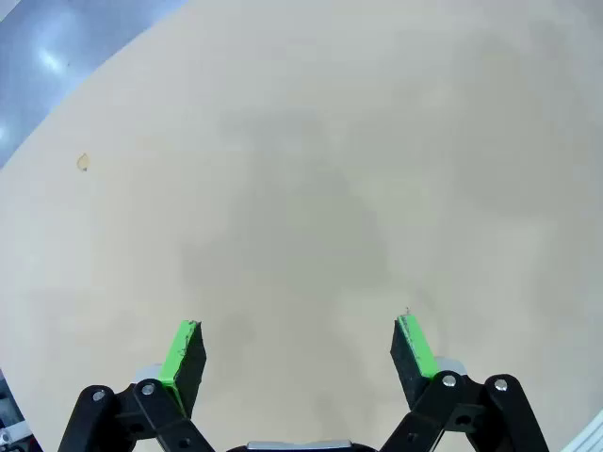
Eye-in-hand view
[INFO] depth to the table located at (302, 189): 26.1 centimetres
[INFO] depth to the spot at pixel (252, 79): 27.8 centimetres
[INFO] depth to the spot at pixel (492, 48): 26.0 centimetres
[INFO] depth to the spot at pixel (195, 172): 27.2 centimetres
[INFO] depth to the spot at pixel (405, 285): 24.4 centimetres
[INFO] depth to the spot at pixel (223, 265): 26.0 centimetres
